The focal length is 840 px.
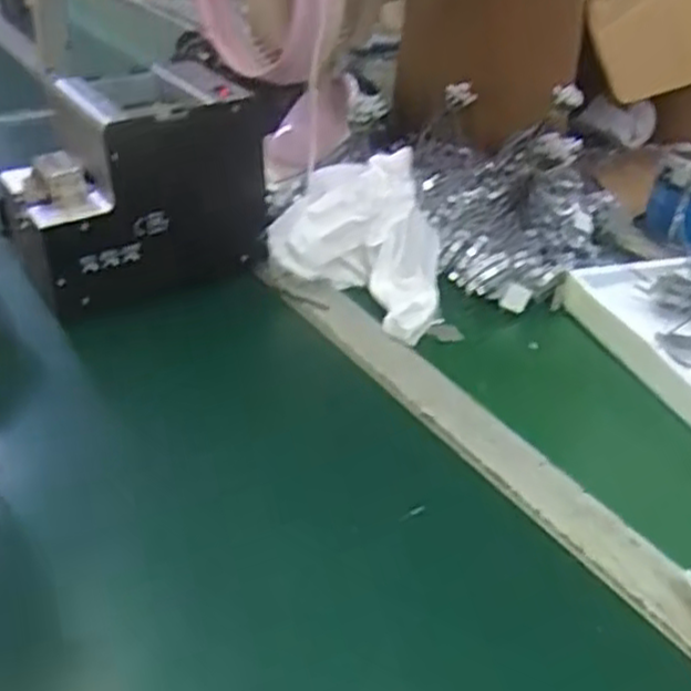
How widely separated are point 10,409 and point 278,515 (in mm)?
204

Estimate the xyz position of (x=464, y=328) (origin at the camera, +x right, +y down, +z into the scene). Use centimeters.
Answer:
(10.1, -1.4, 70.9)

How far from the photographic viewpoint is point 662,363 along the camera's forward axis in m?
0.605

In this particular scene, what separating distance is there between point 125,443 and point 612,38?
66.3 centimetres

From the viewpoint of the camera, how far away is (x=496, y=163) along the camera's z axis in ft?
2.849

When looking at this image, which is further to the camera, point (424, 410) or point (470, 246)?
point (470, 246)

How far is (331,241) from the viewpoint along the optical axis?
0.678 metres

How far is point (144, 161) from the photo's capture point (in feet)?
2.092

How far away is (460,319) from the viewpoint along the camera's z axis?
0.713 meters

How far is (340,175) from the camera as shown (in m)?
0.712

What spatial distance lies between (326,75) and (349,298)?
0.321m

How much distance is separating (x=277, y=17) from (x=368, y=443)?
62.3 cm

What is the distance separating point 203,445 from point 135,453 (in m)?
0.048

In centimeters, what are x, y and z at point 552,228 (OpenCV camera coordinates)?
(19.1, -10.8, 77.6)

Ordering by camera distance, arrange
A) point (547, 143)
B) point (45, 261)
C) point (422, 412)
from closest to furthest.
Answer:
point (422, 412) → point (45, 261) → point (547, 143)

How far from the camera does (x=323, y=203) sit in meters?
0.686

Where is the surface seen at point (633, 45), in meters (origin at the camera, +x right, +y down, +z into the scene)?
(0.310, -0.322, 0.904)

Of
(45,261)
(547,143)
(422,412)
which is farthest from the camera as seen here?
(547,143)

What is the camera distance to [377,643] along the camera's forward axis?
0.567 m

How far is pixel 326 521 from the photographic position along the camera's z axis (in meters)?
0.565

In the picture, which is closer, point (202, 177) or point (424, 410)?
point (424, 410)

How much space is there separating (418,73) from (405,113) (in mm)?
50
